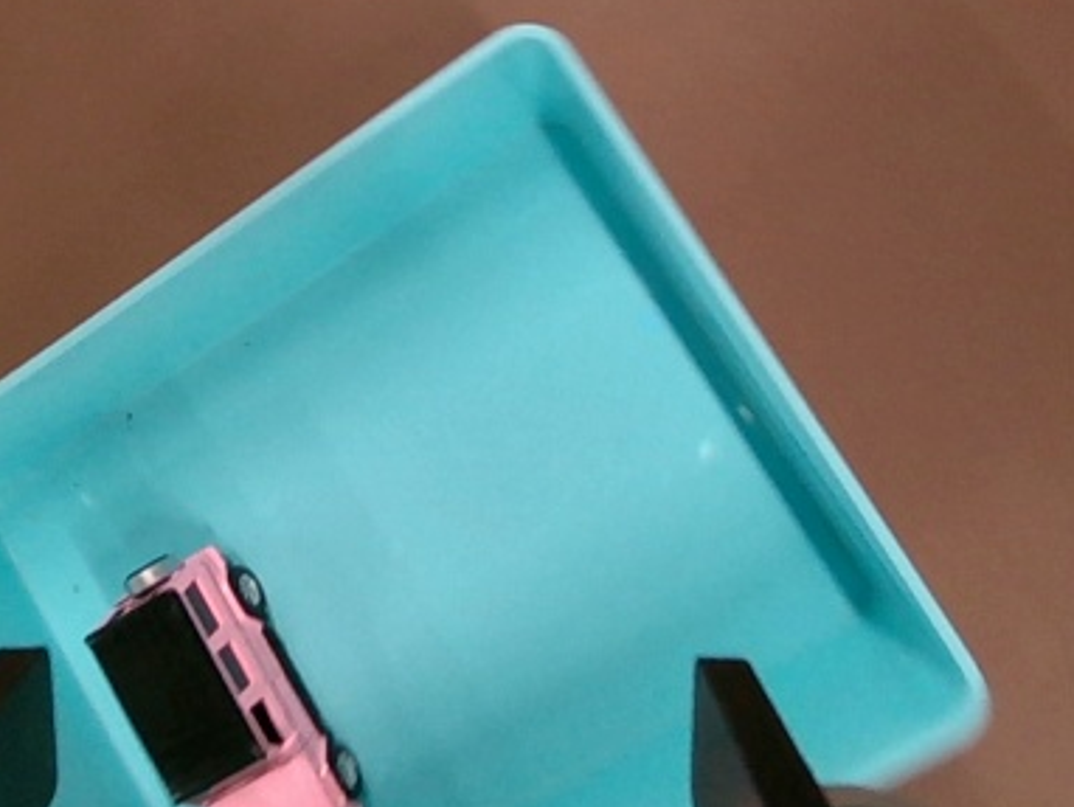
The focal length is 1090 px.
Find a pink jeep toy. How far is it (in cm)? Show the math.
Position in the image: (234, 715)
Opposite edges: (150, 758), (298, 677)
Size in pixels = sqrt((298 - 150)**2 + (758 - 677)**2) = 169 px
True size ~ 6.0 cm
Depth = focal length * true size / size in pixels = 1090 * 6.0 / 169 = 38.7 cm
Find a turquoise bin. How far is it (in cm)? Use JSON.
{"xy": [729, 420], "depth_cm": 39.8}
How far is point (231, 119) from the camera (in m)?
0.440
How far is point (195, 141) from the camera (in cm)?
44.3
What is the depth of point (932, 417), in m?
0.389
